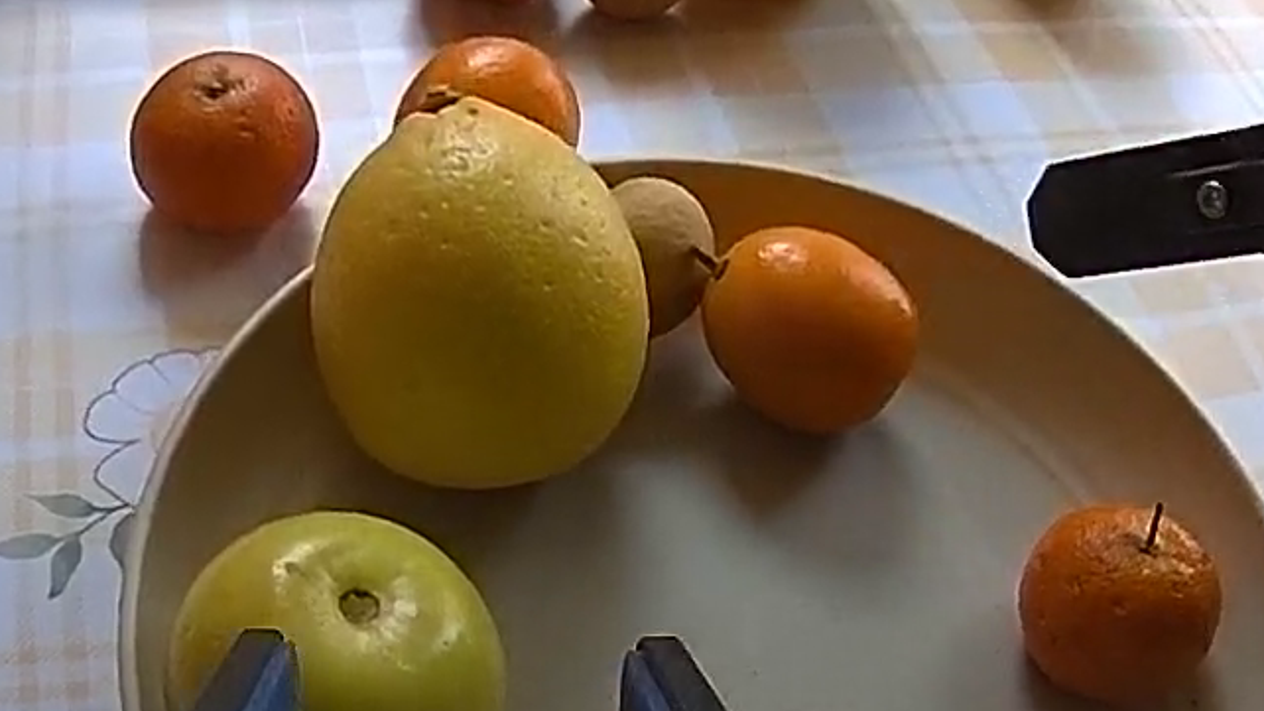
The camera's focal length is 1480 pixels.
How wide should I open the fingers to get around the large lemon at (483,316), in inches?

2

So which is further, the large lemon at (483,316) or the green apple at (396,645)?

large lemon

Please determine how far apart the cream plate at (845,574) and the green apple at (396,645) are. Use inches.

4

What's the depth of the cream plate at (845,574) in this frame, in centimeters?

25

